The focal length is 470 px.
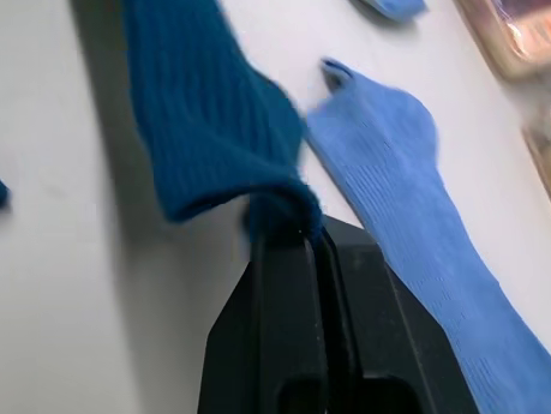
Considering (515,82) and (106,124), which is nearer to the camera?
(106,124)

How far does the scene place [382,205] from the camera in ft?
0.725

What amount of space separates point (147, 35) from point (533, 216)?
31.6 cm

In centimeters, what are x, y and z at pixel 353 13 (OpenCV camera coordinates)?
(4.7, -11.8, 28.0)

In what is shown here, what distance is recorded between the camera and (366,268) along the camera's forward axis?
0.072 metres

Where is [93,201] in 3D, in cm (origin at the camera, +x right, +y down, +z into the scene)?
(-5.3, -0.2, 13.4)

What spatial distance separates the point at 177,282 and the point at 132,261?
0.60 inches

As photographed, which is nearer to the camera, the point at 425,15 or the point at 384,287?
the point at 384,287

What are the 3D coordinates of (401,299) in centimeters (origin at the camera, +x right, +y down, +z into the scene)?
(1.8, 1.4, 7.0)

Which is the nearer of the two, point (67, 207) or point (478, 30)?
point (67, 207)

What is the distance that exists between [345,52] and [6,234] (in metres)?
0.199

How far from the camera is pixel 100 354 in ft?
0.402

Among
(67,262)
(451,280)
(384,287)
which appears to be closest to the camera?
(384,287)

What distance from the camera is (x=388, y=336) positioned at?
6.3 centimetres

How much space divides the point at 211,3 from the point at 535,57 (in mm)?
340

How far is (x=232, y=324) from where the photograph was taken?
6.8 centimetres

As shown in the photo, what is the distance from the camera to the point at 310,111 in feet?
0.717

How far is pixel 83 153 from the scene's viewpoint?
0.451ft

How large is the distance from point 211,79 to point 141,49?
0.024 metres

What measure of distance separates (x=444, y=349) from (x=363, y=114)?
17.7 centimetres

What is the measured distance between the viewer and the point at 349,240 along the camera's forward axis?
0.256 ft

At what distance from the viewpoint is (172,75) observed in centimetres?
12.7

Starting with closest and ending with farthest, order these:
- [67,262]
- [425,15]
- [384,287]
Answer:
[384,287], [67,262], [425,15]
